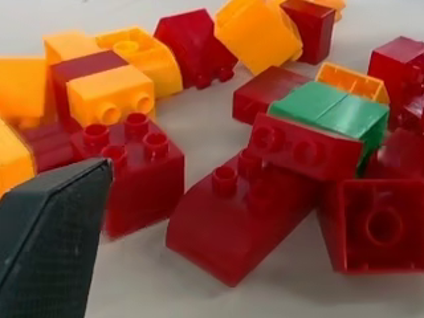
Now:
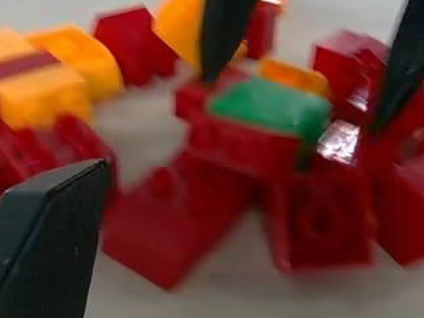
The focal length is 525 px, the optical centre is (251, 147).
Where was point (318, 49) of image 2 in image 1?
[376, 56]
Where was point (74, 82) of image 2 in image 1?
[141, 83]
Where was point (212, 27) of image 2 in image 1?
moved
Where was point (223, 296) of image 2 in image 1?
[284, 294]
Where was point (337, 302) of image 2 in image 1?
[397, 306]
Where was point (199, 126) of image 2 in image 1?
[264, 128]
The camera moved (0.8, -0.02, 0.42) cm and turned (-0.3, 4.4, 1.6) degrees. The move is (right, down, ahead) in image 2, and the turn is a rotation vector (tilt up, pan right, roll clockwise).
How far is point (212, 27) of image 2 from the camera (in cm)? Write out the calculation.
In image 1: it moved, so can't triangulate
Estimated depth ≈ 21.1 cm
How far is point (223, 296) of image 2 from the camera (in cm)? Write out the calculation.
In image 1: (284, 294)
Lens distortion: small
Without the rotation = (284, 294) rotated by (0.3, -4.4, -1.6) degrees = (248, 290)
Parallax in x = 248 − 223 = 25 px
Pixels from centre = 248 − 251 = -3 px
Depth = (focal length × move right − pixels from centre × move ahead) ÷ parallax = (525 × 0.8 − (-3) × 0.42) ÷ 25 = (420 − (-1.26)) ÷ 25 = 421.26 ÷ 25 = 16.9 cm
